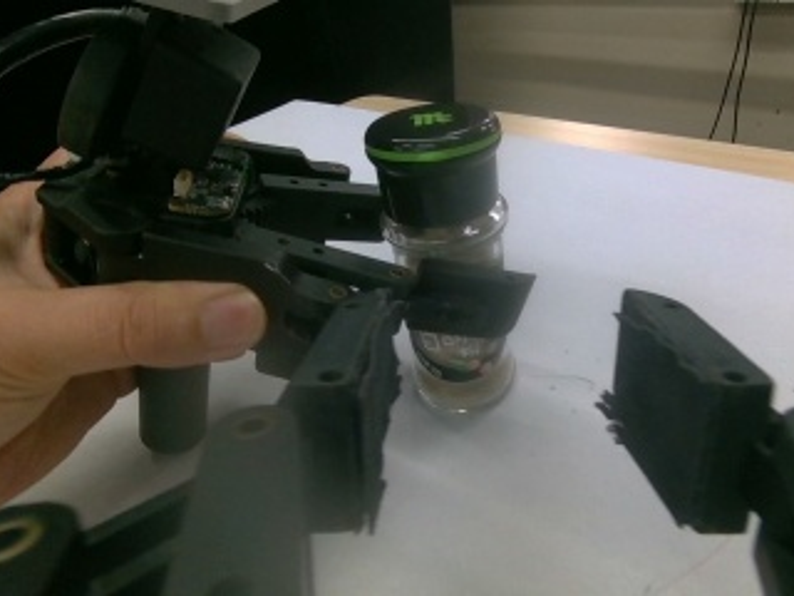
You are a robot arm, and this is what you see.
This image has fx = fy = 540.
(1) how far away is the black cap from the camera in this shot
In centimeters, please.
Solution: 14.8 cm
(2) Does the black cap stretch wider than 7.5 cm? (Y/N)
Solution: N
